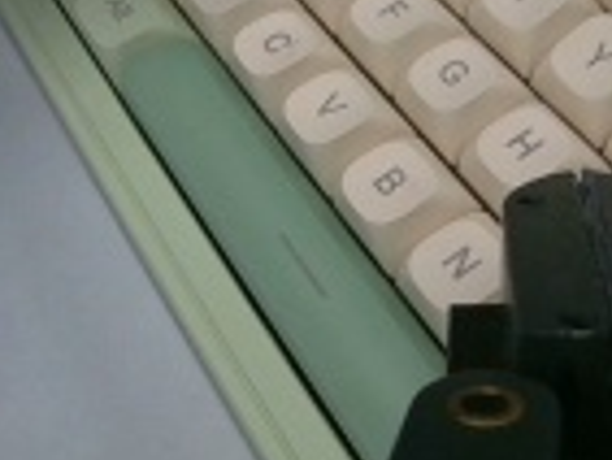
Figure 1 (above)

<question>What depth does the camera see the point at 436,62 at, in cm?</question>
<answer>The depth of the point at 436,62 is 15.4 cm.</answer>
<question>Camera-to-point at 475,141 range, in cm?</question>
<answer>The photo places the point at 475,141 at a depth of 14.4 cm.</answer>
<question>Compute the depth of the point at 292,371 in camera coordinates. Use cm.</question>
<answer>Seen from the camera, the point at 292,371 lies at a depth of 14.4 cm.</answer>
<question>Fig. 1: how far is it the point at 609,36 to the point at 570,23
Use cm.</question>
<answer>Taking depth into account, the point at 609,36 and the point at 570,23 are 0.8 cm apart.</answer>
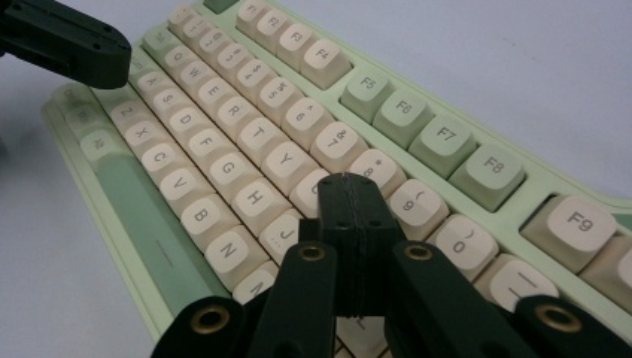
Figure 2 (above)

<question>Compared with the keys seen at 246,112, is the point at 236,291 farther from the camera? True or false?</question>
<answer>False</answer>
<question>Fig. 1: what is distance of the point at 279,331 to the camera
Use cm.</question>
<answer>From where the picture was taken, the point at 279,331 is about 14.4 cm away.</answer>
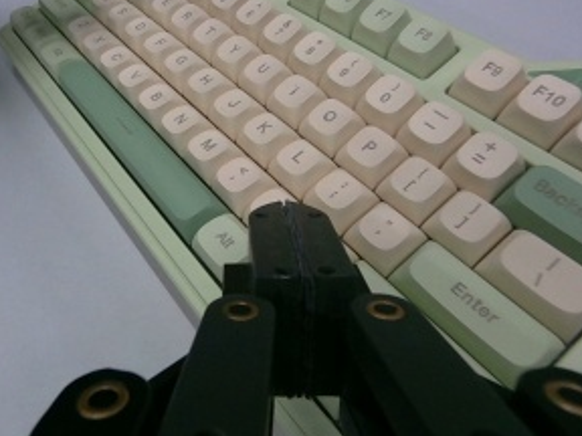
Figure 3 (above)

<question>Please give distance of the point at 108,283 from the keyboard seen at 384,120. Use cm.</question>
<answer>The distance separating the point at 108,283 and the keyboard seen at 384,120 is roughly 11.9 cm.</answer>
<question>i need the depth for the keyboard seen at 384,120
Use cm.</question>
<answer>The camera sees the keyboard seen at 384,120 at a depth of 15.1 cm.</answer>
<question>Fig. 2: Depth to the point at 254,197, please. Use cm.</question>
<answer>Along the camera's viewing axis, the point at 254,197 is 12.2 cm out.</answer>
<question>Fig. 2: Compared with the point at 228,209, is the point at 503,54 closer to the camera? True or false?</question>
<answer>False</answer>
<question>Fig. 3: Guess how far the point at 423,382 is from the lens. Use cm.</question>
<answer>The distance from the camera to the point at 423,382 comes out to 5.6 cm.</answer>
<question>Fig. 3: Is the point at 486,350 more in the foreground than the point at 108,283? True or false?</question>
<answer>True</answer>
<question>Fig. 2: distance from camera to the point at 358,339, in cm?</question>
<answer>The camera is separated from the point at 358,339 by 7.6 cm.</answer>
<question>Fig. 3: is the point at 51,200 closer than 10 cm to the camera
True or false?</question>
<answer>False</answer>
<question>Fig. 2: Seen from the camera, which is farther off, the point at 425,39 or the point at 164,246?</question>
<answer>Depth comparison of the point at 425,39 and the point at 164,246: the farther is the point at 425,39.</answer>
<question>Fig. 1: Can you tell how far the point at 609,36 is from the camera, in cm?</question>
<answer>The point at 609,36 has a depth from the camera of 14.3 cm.</answer>
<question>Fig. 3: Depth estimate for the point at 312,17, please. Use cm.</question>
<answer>The point at 312,17 lies at roughly 18.9 cm from the camera.</answer>
